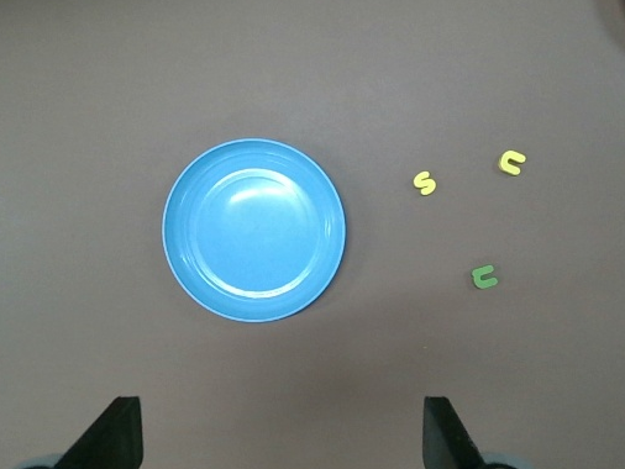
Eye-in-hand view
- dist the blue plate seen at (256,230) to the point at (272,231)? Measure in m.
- roughly 0.018 metres
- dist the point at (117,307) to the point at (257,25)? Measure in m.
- roughly 0.357 metres
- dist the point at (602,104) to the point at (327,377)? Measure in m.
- roughly 0.425 metres
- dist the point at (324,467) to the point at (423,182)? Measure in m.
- roughly 0.343 metres
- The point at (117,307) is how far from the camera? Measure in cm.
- About 55.3 centimetres from the camera.
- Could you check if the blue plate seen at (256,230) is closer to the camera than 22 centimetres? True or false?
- False.
